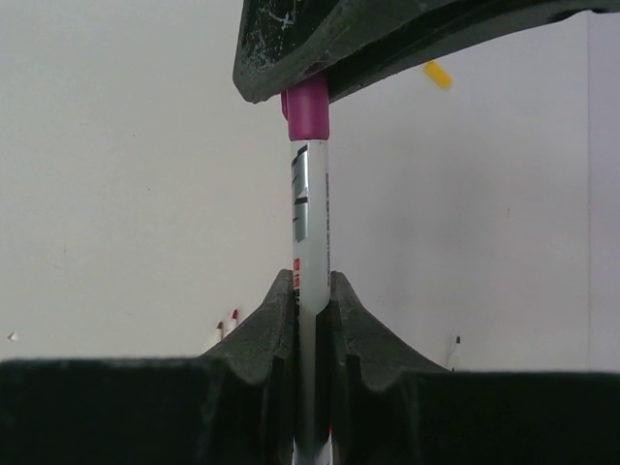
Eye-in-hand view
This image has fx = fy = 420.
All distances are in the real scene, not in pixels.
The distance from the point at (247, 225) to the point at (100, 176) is 10.5 cm.
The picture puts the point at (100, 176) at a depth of 27.2 cm.
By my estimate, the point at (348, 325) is 9.6 cm from the camera.
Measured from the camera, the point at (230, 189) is 31.5 cm away.
